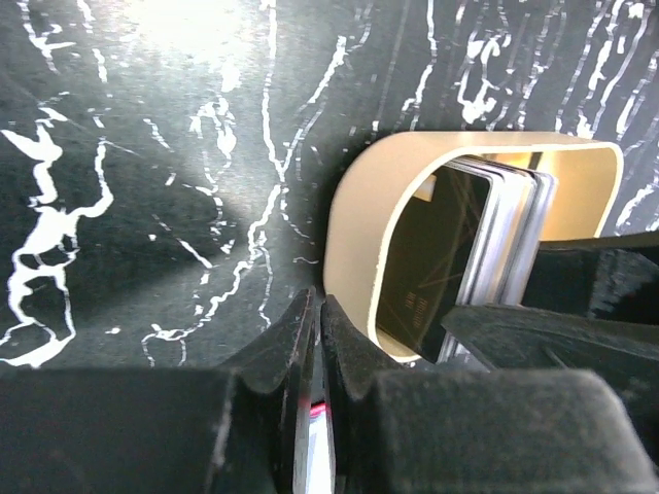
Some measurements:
Operator: Which object, point (148, 186) or point (460, 344), has more distance to the camera?
Robot: point (460, 344)
Operator: Ranking point (409, 210) and point (165, 392) by distance from the camera, which comes out farther?
Robot: point (409, 210)
Operator: What's the z-distance of point (331, 173) from the camera? Roughly is fine.
Robot: 0.18 m
